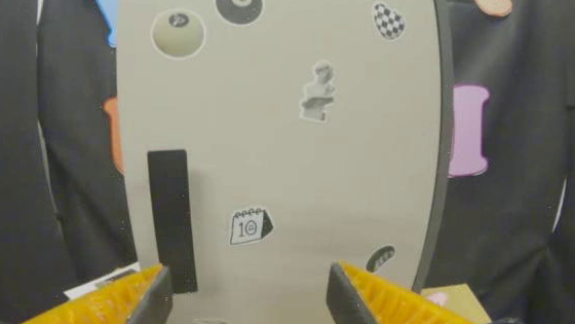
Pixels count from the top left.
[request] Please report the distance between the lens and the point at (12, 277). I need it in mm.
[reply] about 830 mm
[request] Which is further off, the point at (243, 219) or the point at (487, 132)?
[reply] the point at (487, 132)
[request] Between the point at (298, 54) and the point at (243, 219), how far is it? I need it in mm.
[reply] about 189 mm
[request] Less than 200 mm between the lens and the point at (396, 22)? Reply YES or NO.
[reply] NO
